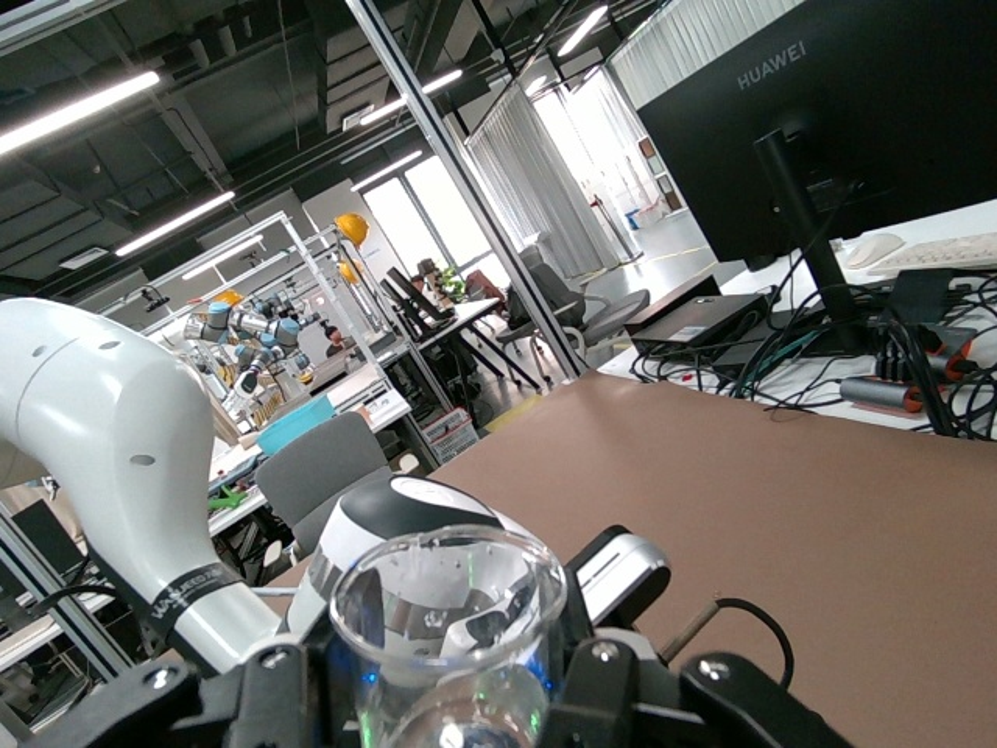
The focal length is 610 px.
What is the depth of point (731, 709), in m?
0.096
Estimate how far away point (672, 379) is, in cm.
111.1
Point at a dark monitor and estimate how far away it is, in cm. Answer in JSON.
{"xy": [874, 97], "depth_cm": 74.0}
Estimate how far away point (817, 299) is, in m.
1.048
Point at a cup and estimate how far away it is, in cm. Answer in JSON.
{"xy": [444, 614], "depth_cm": 15.5}
